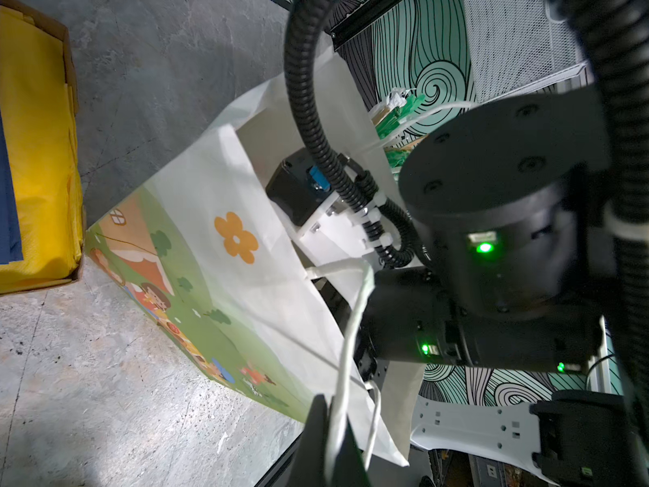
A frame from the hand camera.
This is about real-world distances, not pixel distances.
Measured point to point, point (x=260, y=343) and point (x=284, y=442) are 0.357 meters apart.
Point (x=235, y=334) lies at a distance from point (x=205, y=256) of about 0.054 meters.
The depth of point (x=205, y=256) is 0.133 meters.
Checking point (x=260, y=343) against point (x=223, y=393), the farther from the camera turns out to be point (x=223, y=393).
